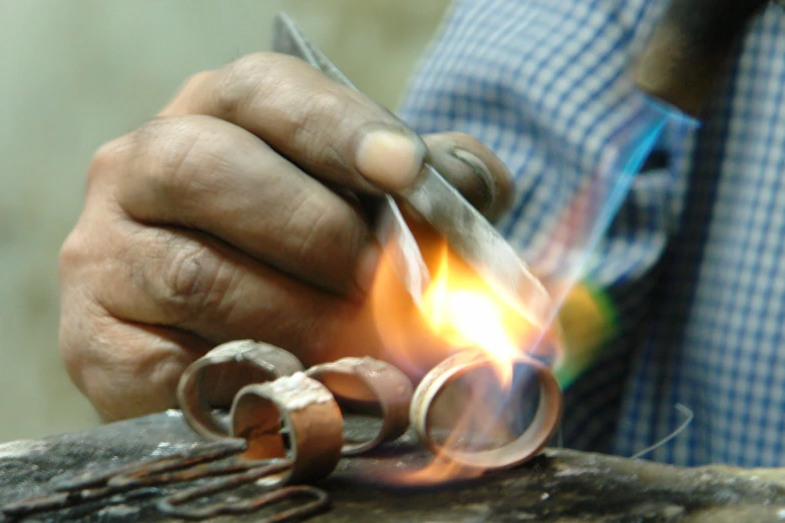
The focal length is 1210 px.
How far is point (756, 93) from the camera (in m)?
0.304
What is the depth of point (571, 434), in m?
0.341
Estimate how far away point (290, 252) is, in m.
0.265
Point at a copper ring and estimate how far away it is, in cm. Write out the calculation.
Position in the image: (506, 450)
Edge pixels: (414, 398), (556, 426)
Size in the image = √((556 − 414)² + (426 − 398)²) = 145 px
Real size ≈ 2.6 cm
Distance = focal length × real size / size in the image = 1210 × 2.6 / 145 = 21.7 cm
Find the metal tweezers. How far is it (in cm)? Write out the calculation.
Position in the image: (436, 214)
Edge pixels: (274, 37), (532, 323)
Size in the image = √((532 − 274)² + (323 − 37)²) = 385 px
Real size ≈ 7.3 cm
Distance = focal length × real size / size in the image = 1210 × 7.3 / 385 = 22.9 cm
